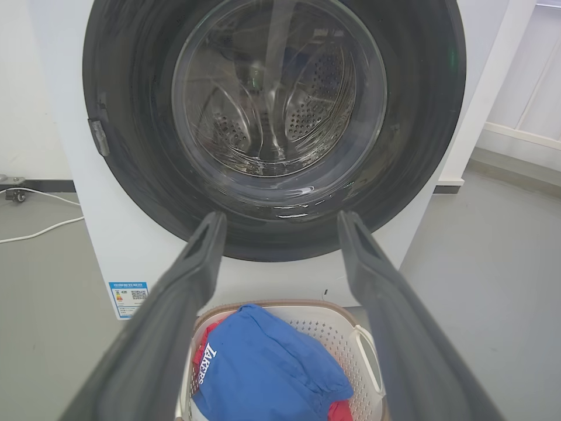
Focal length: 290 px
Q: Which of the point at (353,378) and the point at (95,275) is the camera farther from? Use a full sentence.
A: Between the point at (353,378) and the point at (95,275), the one lying at greater depth is the point at (95,275).
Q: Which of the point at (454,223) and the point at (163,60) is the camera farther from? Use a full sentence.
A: Between the point at (454,223) and the point at (163,60), the one lying at greater depth is the point at (454,223).
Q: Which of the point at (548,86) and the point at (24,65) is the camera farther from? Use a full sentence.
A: Between the point at (548,86) and the point at (24,65), the one lying at greater depth is the point at (548,86).
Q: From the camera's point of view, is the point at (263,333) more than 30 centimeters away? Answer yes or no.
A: yes
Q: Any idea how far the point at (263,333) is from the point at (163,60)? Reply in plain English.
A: Straight-line distance, the point at (263,333) to the point at (163,60): 43.6 centimeters.
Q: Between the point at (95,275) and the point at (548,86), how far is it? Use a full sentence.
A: Measured point to point, the point at (548,86) and the point at (95,275) are 211.0 centimeters apart.
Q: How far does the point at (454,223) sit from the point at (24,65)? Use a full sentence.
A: Measured point to point, the point at (24,65) and the point at (454,223) are 152.5 centimeters apart.
